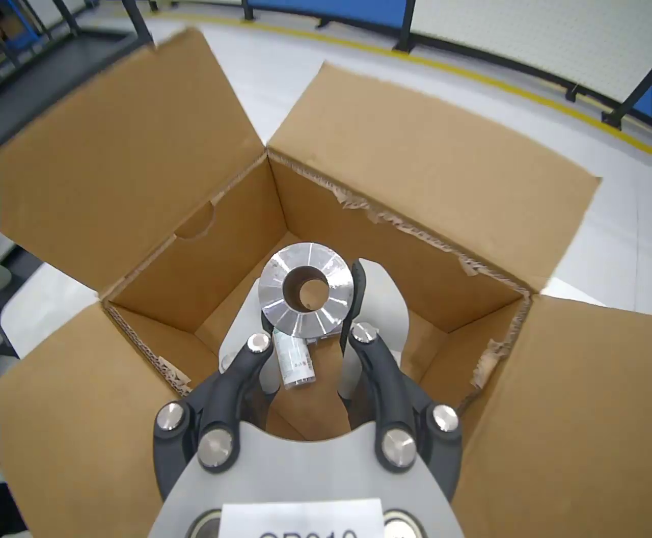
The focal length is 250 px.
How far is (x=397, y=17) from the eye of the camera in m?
1.59

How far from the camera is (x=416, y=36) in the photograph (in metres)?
1.63

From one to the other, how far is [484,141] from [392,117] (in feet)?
0.30

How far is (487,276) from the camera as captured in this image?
0.21m

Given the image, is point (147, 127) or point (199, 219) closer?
point (147, 127)

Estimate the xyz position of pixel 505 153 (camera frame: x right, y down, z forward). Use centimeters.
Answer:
(17.3, -11.1, 21.7)

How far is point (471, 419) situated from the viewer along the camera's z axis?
0.562 feet

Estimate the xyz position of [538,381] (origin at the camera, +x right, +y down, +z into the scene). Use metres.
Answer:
(0.150, 0.074, 0.161)

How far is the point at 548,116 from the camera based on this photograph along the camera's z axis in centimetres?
137.4

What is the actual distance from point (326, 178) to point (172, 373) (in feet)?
0.73

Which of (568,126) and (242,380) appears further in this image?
(568,126)

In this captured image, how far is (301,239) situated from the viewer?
414 mm

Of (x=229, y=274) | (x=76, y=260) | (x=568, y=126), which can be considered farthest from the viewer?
(x=568, y=126)

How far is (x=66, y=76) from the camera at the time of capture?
1.434 ft

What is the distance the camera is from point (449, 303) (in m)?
0.28

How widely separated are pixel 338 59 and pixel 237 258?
6.773ft

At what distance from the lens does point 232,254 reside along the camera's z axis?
1.081 feet

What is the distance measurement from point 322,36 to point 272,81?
0.72 m

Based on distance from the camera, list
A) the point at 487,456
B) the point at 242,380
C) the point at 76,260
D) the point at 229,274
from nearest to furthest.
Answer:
the point at 242,380, the point at 487,456, the point at 76,260, the point at 229,274

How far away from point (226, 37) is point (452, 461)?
2.89 meters

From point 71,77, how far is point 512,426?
2.732 ft

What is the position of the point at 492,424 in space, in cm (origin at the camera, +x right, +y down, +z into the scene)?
(11.5, 10.0, 15.8)
